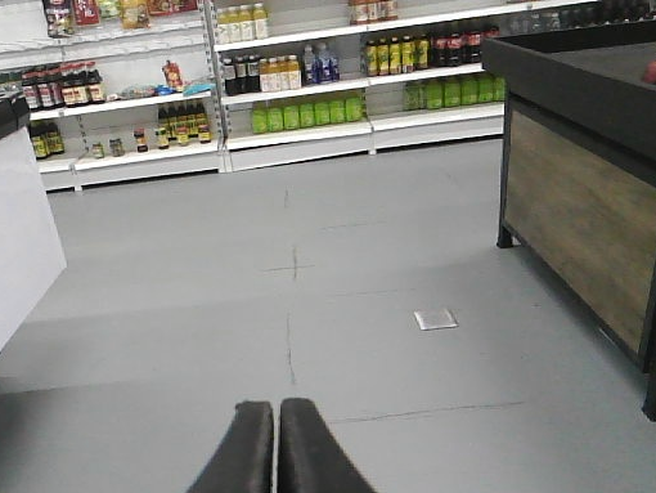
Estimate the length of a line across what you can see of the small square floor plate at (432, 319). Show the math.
Physical span ~ 11.5 cm
Edge pixels: (417, 321), (454, 318)
Span in pixels = sqrt((454 - 417)**2 + (321 - 318)**2) = 37 px
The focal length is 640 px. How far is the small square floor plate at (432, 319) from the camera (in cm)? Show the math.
Depth = focal length * physical span / span in pixels = 640 * 11.5 / 37 = 198.9 cm
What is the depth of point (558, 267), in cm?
191.7
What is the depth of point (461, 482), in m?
1.387
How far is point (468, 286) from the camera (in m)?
2.190
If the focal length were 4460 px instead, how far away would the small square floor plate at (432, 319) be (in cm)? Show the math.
Depth = focal length * physical span / span in pixels = 4460 * 11.5 / 37 = 1386.2 cm
